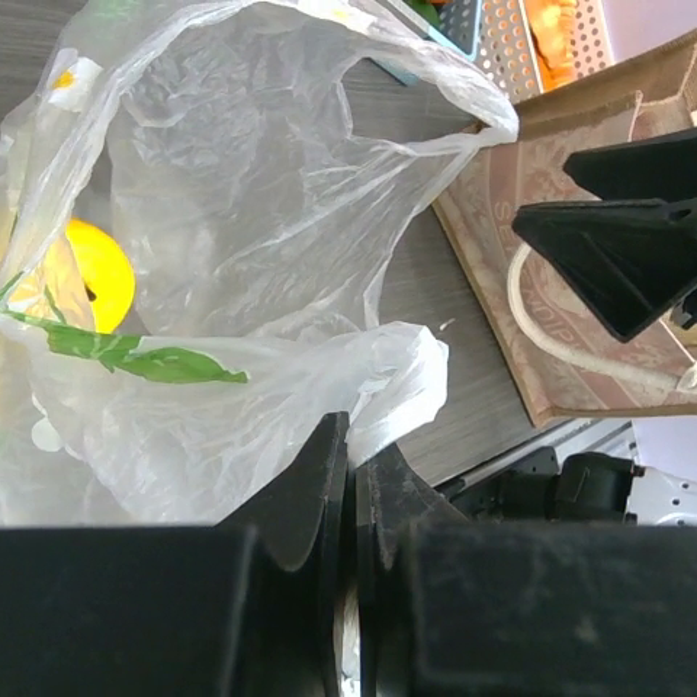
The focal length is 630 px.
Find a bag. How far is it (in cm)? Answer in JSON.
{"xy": [670, 373], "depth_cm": 52.5}
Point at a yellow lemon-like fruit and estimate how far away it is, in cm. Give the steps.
Location: (105, 269)
Endpoints: (91, 226), (120, 321)
Apparent span = sqrt((120 - 91)**2 + (321 - 226)**2) = 99 px
Actual span ~ 5.9 cm
Depth = focal length * actual span / apparent span = 630 * 5.9 / 99 = 37.5 cm
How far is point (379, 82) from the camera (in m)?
0.636
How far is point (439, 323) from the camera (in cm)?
65.2
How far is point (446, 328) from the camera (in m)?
0.658
